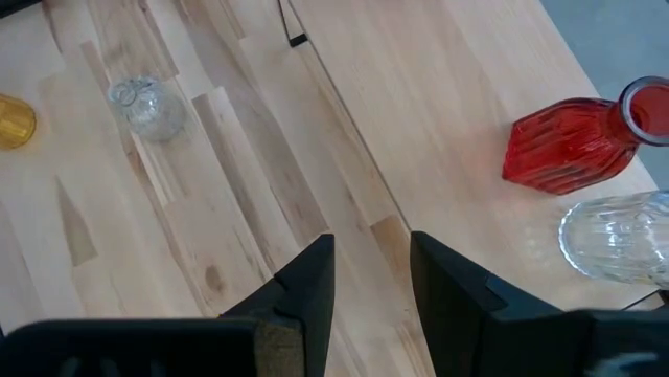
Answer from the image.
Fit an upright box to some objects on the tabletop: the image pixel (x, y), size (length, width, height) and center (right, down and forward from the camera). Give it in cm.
clear glass bottle: [152, 112]; [5.9, 5.1, 7.2]; [-21.6, -9.4, 40.5] cm

